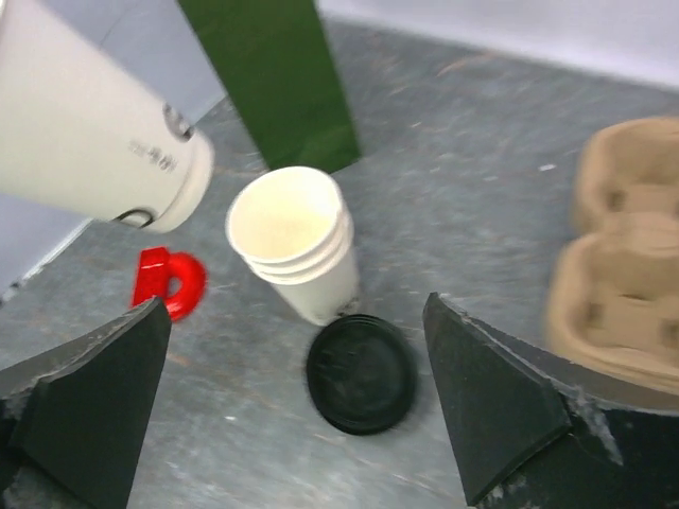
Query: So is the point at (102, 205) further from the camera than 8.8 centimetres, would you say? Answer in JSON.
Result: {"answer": true}
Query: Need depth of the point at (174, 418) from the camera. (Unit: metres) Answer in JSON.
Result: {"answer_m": 0.426}
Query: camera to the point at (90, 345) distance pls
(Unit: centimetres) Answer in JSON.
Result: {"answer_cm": 9.7}
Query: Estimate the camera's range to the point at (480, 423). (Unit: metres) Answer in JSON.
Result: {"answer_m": 0.107}
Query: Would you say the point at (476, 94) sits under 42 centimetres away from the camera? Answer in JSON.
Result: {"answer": false}
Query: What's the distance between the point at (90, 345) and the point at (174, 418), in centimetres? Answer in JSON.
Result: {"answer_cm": 37.2}
